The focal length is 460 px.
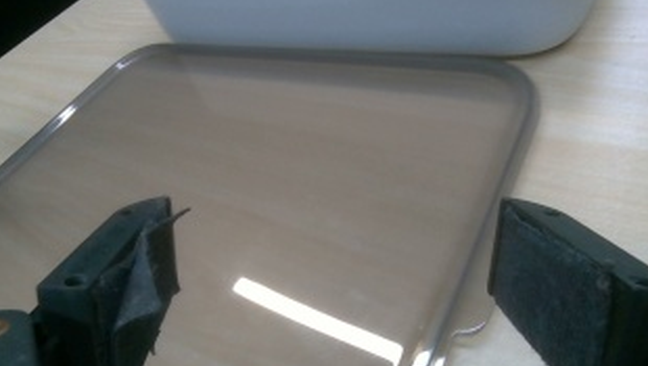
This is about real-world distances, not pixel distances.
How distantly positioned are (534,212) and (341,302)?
10.4cm

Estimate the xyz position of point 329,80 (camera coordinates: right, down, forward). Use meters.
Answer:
(0.003, -0.060, 0.270)

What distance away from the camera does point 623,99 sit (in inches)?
8.22

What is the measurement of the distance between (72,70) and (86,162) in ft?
0.48

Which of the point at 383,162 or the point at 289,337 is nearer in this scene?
the point at 289,337

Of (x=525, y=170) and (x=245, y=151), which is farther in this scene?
(x=245, y=151)

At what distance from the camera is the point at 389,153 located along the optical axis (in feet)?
0.72

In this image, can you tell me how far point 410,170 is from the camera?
21.0 centimetres

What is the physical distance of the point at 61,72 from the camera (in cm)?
39.0

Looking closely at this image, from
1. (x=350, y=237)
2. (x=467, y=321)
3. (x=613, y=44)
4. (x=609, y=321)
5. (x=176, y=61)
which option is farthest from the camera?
(x=176, y=61)

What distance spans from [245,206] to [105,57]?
0.25 m

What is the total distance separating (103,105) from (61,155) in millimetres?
51

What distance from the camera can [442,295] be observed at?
0.547 ft

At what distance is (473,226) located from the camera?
0.18 metres

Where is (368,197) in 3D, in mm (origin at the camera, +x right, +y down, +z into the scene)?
(20, 7, 206)

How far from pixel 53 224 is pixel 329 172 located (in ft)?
0.55

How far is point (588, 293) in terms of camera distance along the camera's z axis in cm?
6.8

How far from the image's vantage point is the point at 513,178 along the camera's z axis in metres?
0.20

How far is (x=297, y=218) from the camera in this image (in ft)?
0.68

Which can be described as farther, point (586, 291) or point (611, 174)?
point (611, 174)

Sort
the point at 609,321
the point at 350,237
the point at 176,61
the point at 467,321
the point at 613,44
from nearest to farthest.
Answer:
the point at 609,321, the point at 467,321, the point at 350,237, the point at 613,44, the point at 176,61

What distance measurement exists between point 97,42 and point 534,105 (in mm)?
374

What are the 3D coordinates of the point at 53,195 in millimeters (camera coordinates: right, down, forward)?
(-170, 8, 272)
